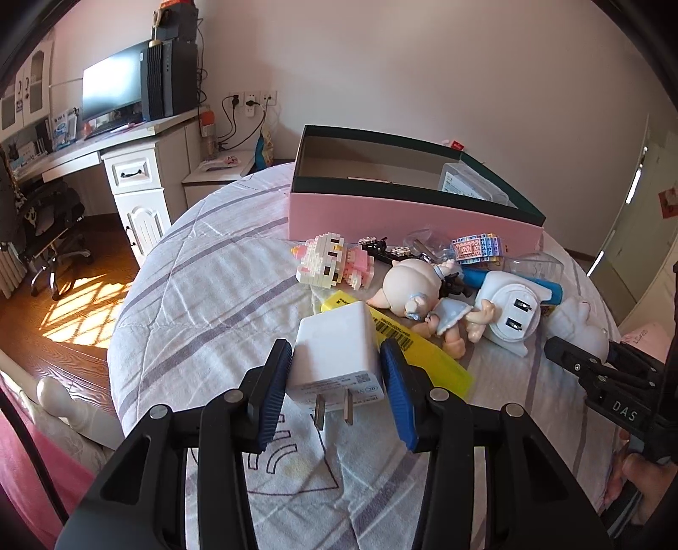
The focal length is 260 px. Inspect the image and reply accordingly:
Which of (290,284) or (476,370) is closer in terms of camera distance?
(476,370)

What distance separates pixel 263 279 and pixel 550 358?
0.228 meters

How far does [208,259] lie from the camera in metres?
0.187

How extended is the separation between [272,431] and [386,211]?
7.26 inches

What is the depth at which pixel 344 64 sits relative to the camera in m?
0.966

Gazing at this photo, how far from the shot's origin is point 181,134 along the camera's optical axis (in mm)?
855

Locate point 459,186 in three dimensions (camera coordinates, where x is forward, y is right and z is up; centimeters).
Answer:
(25.6, 14.2, 10.3)

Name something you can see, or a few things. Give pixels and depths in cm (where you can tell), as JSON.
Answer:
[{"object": "desk", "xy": [123, 156]}, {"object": "white square charger", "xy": [337, 353], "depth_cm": 10.1}]

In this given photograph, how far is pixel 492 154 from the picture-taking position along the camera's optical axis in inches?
50.55

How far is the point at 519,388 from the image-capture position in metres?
0.131

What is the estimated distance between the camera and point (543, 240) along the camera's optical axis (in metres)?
0.298

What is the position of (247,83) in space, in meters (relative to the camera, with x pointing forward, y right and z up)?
(0.992, -0.434, 0.983)

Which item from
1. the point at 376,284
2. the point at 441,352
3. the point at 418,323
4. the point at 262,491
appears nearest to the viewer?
the point at 262,491

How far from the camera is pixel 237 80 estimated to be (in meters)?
0.968

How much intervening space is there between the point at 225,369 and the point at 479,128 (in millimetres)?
1684

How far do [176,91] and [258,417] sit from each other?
4.138ft

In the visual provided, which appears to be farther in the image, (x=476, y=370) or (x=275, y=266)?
(x=275, y=266)

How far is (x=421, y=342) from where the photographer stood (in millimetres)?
141
